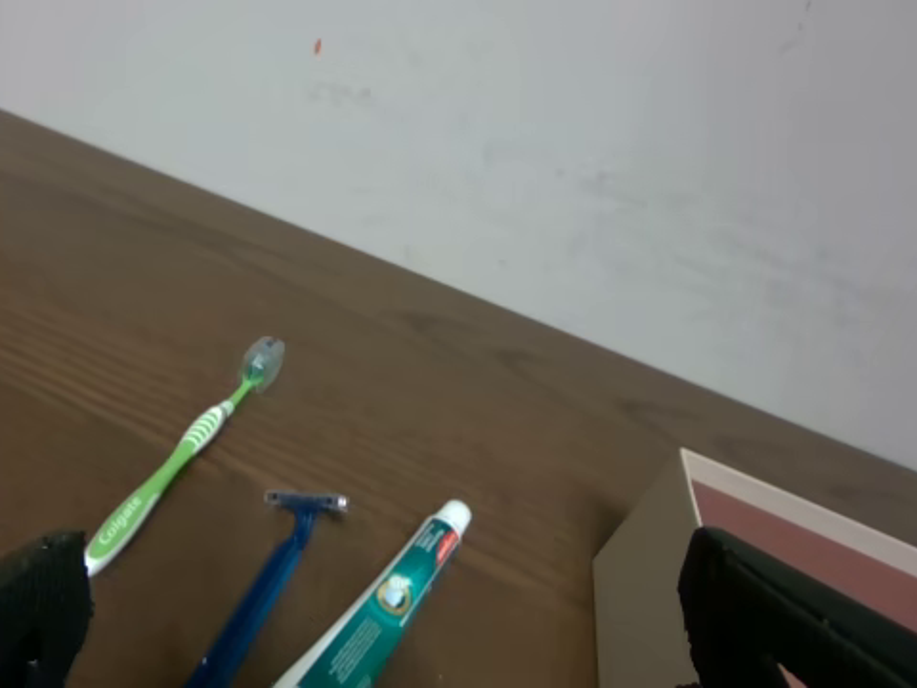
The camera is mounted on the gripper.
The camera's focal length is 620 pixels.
In the wrist camera image, the vertical offset of the tube from the gripper's pointing line is 0.151 m down.
